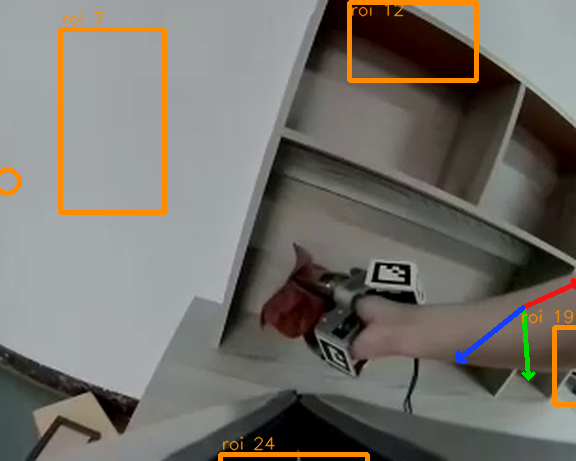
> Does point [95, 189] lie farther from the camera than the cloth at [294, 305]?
Yep
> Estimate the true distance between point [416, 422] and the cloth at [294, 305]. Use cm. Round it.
The distance from point [416, 422] to the cloth at [294, 305] is 34 cm.
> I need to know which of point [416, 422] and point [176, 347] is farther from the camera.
Out of point [416, 422] and point [176, 347], the one further from the camera is point [176, 347].
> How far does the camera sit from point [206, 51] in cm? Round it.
Seen from the camera, point [206, 51] lies at a depth of 43 cm.
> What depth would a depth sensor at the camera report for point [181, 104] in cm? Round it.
The camera's distance to point [181, 104] comes out to 45 cm.
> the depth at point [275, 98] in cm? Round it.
Looking through the camera, point [275, 98] is about 45 cm away.
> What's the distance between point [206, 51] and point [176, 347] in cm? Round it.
The distance of point [206, 51] from point [176, 347] is about 48 cm.
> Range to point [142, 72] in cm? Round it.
Point [142, 72] sits 43 cm from the camera.
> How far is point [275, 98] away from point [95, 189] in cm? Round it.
The real-world distance between point [275, 98] and point [95, 189] is approximately 37 cm.
